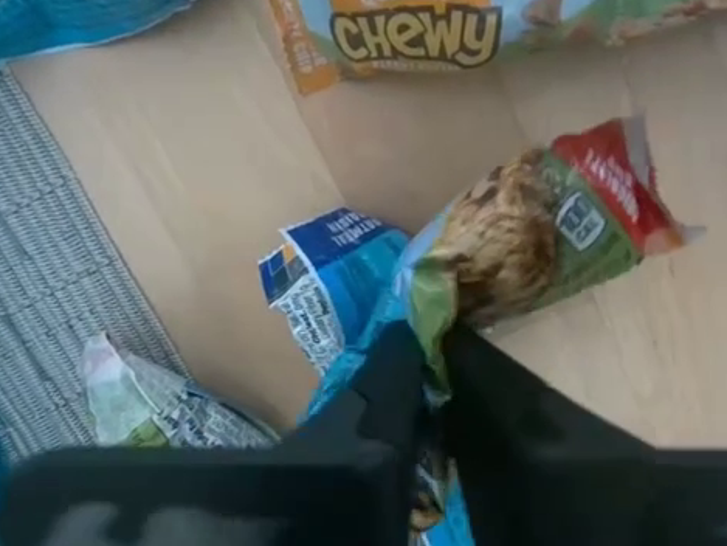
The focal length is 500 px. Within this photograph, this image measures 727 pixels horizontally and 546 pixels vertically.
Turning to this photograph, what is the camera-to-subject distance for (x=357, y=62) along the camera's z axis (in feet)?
0.356

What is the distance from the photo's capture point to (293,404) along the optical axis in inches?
5.55

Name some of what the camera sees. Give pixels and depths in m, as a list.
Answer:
- green-and-red granola bar (546, 233): 0.089 m
- blue-wrapped bar (329, 279): 0.112 m
- grey mat (27, 225): 0.141 m

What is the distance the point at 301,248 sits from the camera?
11.3cm

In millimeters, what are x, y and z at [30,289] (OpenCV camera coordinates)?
(-95, 5, 145)

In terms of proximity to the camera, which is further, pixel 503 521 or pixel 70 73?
pixel 70 73

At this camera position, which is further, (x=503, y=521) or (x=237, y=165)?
(x=237, y=165)

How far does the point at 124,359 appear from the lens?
0.122 meters

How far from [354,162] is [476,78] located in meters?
0.036

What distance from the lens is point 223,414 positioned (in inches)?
5.28

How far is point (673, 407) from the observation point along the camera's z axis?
0.123 m

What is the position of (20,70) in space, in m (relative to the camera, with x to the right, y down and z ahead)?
(-0.090, -0.053, 0.133)

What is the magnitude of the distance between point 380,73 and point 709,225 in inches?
3.42

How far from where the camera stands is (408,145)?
0.123 metres

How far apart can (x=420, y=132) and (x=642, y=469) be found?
0.098 m

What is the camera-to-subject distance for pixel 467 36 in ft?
0.315

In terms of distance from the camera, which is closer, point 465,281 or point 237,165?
point 465,281

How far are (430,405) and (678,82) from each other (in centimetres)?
9.3
